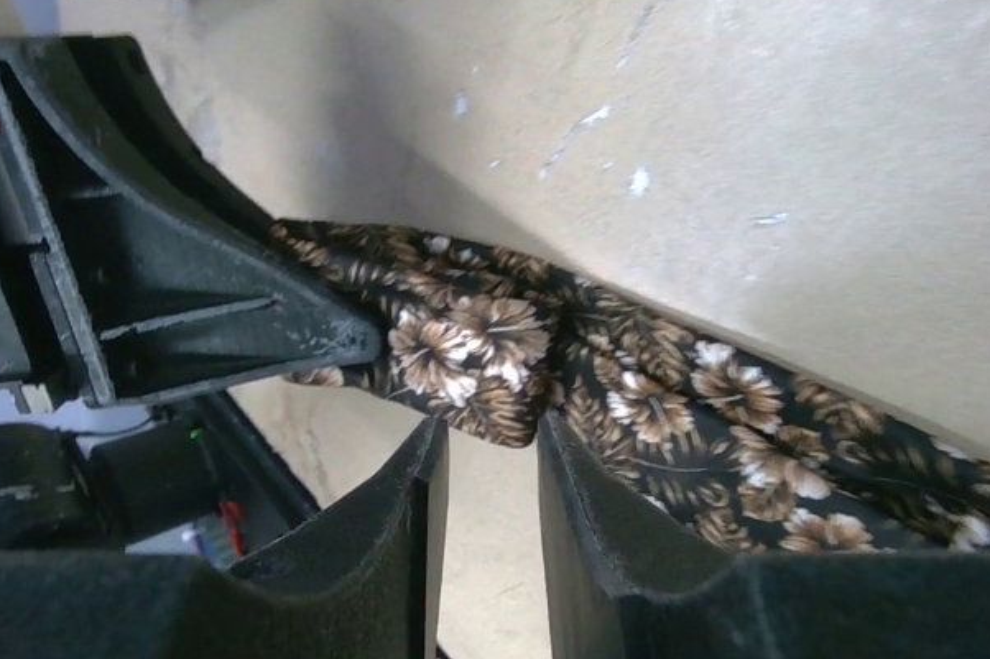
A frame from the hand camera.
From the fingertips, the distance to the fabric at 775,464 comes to 2.7 inches.
